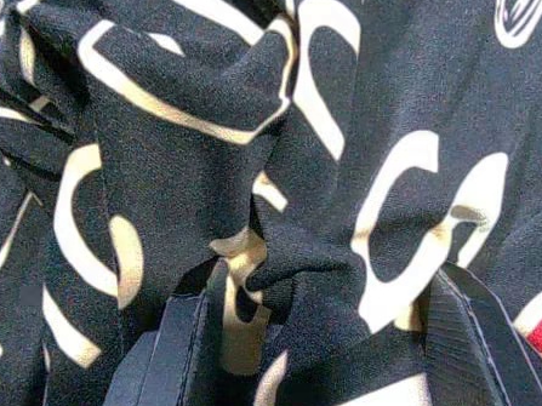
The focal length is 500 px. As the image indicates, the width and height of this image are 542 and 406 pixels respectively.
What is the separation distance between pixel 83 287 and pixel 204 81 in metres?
0.044

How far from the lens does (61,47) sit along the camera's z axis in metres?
0.081

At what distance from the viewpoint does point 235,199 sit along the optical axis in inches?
3.60

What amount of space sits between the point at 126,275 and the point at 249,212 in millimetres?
25

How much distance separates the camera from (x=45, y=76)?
0.087 meters

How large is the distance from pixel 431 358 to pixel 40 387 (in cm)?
7.7

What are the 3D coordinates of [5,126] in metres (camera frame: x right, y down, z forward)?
(-0.051, -0.015, 0.095)

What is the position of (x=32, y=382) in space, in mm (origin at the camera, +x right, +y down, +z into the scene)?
(-48, 36, 99)

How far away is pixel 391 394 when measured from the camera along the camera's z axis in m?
0.093

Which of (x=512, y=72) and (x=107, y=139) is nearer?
(x=107, y=139)

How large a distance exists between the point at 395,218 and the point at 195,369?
0.046 m

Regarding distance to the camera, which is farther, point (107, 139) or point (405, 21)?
point (405, 21)

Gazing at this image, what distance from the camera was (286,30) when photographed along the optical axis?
9.0 centimetres

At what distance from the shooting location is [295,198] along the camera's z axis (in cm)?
9.5

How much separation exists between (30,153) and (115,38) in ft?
0.101

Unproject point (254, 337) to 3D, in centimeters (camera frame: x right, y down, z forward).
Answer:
(-0.3, 2.6, 9.7)

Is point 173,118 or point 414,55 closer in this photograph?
point 173,118

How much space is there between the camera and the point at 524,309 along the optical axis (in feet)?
0.325

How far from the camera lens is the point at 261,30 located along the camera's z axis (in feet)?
0.304

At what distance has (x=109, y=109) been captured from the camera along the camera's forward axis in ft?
0.263
